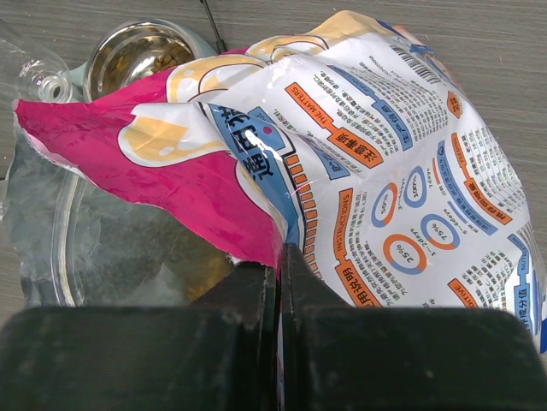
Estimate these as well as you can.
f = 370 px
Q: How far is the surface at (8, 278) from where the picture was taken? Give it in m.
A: It's 0.466 m away.
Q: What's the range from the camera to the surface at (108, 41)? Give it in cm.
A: Around 40.6 cm.
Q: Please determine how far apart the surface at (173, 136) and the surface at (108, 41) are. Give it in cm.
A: Straight line: 33.8 cm.
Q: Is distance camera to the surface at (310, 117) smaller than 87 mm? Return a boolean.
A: false
